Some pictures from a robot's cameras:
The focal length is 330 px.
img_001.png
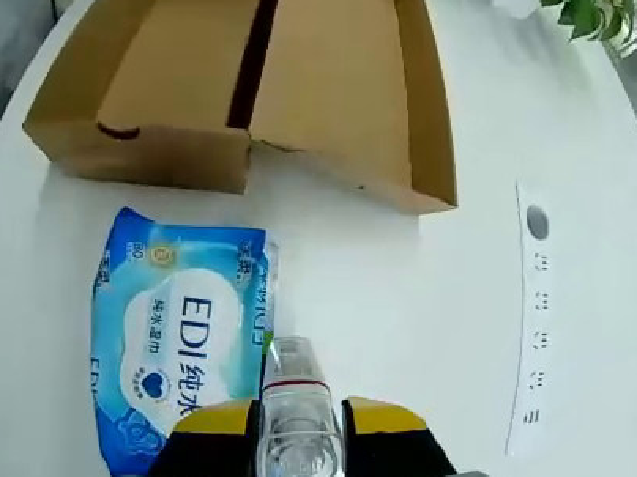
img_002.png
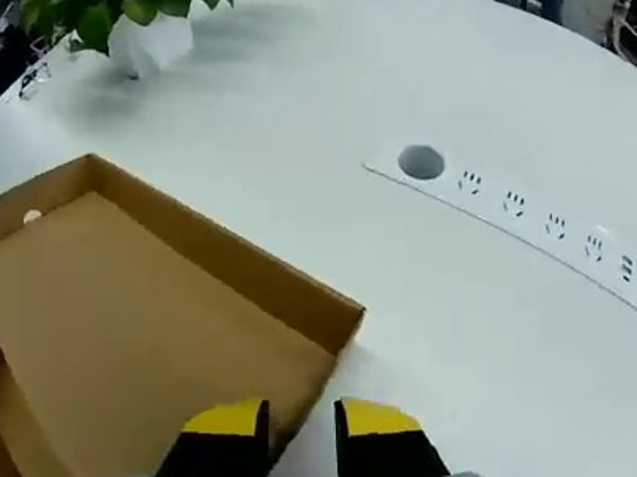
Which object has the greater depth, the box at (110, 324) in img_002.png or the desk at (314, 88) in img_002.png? The more distant is the desk.
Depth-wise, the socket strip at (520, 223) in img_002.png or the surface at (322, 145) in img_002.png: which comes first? The socket strip at (520, 223) in img_002.png is closer.
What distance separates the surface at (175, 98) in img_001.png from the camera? The depth is 25.4 centimetres.
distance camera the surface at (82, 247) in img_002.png Roughly 21.8 centimetres from the viewpoint.
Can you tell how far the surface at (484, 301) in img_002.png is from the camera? Approximately 20.2 centimetres.
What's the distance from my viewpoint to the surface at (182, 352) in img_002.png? 17.2 centimetres from the camera.
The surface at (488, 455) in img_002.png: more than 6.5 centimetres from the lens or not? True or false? True
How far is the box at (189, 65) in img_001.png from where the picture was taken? About 26.5 centimetres from the camera.
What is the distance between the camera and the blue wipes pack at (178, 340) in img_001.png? Depth: 17.7 centimetres.
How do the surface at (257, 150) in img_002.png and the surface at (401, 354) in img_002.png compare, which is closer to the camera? The surface at (401, 354) in img_002.png is the nearer one.
